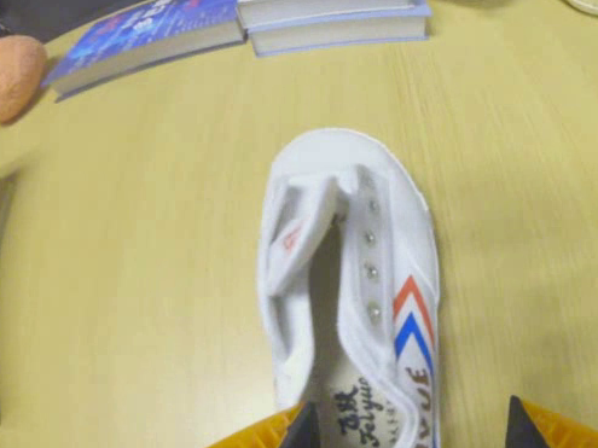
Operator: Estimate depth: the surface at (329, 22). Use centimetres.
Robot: 32.4 centimetres
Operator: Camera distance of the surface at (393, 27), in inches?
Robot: 12.9 inches
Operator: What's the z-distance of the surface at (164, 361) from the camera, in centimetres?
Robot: 22.5 centimetres
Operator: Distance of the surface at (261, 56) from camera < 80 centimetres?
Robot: Yes
